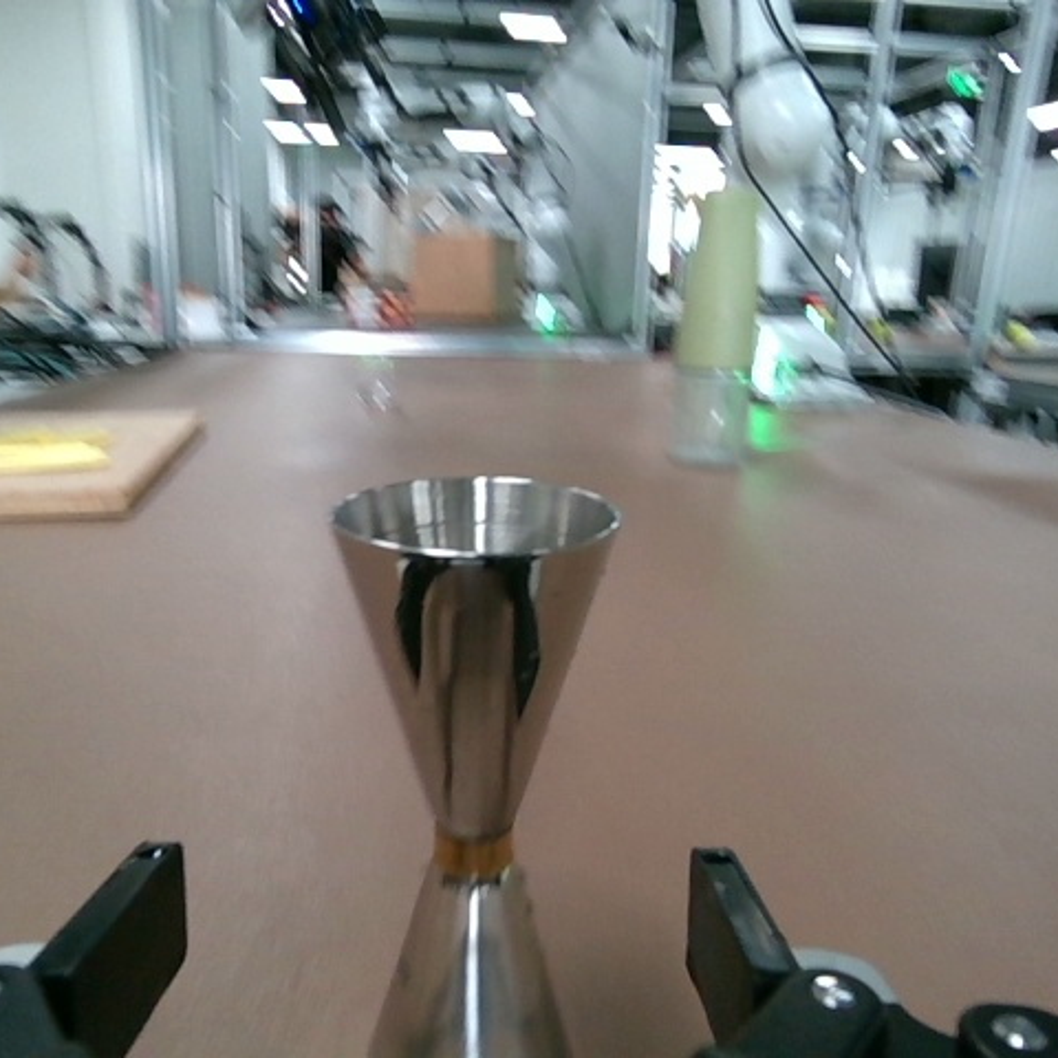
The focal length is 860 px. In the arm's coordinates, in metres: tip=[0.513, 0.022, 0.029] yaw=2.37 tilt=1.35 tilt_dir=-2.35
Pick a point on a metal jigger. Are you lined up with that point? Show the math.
Metal jigger: at (474, 571)
Spot straight below the gripper: (440, 860)
Gap right in the image: about 0.008 m
Gap up in the image: about -0.016 m, ignoring height (the point only appears above the landing spot because of the viewpoint)
Image right, in the arm's axes = (cos(yaw), sin(yaw)) = (cos(2.37), sin(2.37)) = (-0.717, 0.697)
Image up, in the arm's axes = (-sin(yaw), cos(yaw)) = (-0.697, -0.717)
Move = gap right * image right + gap up * image up = 0.008 * (-0.717, 0.697) + (-0.016) * (-0.697, -0.717) = (0.005, 0.017) m
New position = tip + move = (0.513, 0.022) + (0.005, 0.017) = (0.518, 0.039) m
Distance to move = sqrt(0.005^2 + 0.017^2) = 0.018 m
Lined up (within 0.02 m)? 0.018 < 0.02, so yes
